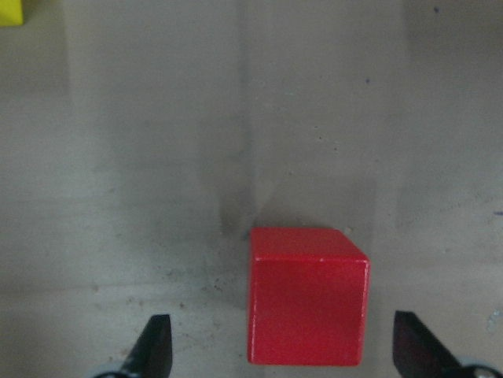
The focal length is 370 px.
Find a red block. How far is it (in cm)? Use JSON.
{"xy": [310, 273], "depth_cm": 14.8}
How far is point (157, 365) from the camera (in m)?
0.13
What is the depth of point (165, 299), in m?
0.20
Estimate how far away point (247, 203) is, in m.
0.19
